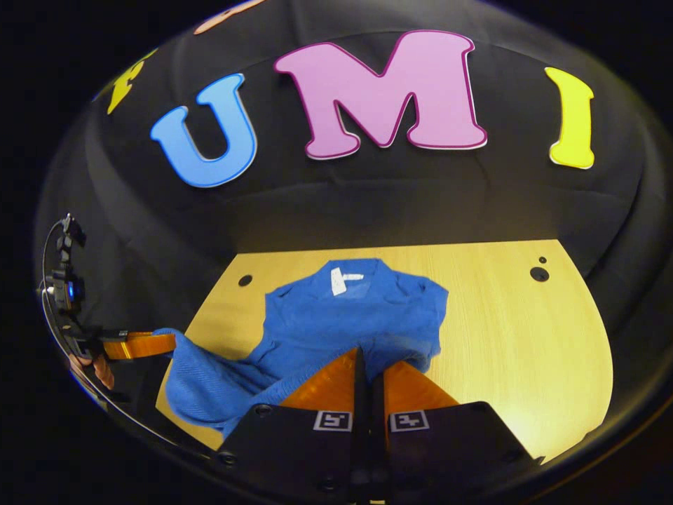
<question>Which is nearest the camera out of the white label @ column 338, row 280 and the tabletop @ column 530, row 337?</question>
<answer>tabletop</answer>
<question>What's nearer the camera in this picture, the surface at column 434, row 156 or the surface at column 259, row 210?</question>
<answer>surface at column 434, row 156</answer>
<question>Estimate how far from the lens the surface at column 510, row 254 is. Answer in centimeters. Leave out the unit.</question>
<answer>47.5</answer>
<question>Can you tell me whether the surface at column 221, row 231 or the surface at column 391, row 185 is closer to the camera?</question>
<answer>surface at column 391, row 185</answer>
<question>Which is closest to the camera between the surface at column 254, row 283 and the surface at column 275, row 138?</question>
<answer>surface at column 275, row 138</answer>
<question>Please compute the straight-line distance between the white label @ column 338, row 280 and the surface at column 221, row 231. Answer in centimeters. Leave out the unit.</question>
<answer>44.7</answer>
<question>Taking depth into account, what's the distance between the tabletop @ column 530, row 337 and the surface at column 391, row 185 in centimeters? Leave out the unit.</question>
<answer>46.9</answer>
